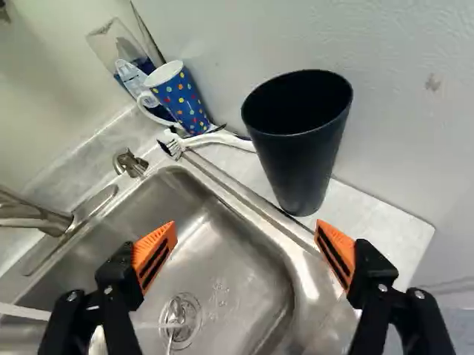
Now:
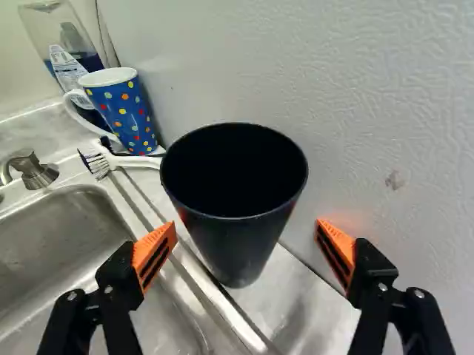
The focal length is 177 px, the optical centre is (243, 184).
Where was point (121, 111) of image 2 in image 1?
[180, 100]
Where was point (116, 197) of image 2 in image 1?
[194, 170]
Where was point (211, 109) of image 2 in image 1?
[255, 73]
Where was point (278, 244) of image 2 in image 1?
[333, 179]
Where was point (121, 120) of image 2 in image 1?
[181, 108]
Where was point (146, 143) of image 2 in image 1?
[201, 123]
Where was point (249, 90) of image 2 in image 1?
[288, 43]
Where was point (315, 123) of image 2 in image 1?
[353, 52]
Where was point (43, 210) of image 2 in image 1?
[147, 190]
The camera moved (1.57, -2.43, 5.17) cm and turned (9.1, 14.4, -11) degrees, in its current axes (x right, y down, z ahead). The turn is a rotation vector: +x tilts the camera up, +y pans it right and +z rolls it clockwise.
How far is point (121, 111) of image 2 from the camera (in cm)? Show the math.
Same point in image 1: (180, 100)
Lens distortion: small
Corrected for the turn = (180, 100) rotated by (-9.1, -14.4, 11) degrees = (147, 110)
Parallax in x = 147 - 121 = 26 px
Pixels from centre = 147 - 243 = -96 px
Depth = (focal length × move right - pixels from centre × move ahead) / parallax = (177 × 1.57 - (-96) × 5.17) / 26 = (277.89 - (-496.32)) / 26 = 774.21 / 26 = 29.8 cm
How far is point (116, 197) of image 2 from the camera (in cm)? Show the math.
Same point in image 1: (194, 170)
Lens distortion: small
Corrected for the turn = (194, 170) rotated by (-9.1, -14.4, 11) degrees = (143, 184)
Parallax in x = 143 - 116 = 27 px
Pixels from centre = 143 - 243 = -100 px
Depth = (focal length × move right - pixels from centre × move ahead) / parallax = (177 × 1.57 - (-100) × 5.17) / 27 = (277.89 - (-517)) / 27 = 794.89 / 27 = 29.4 cm
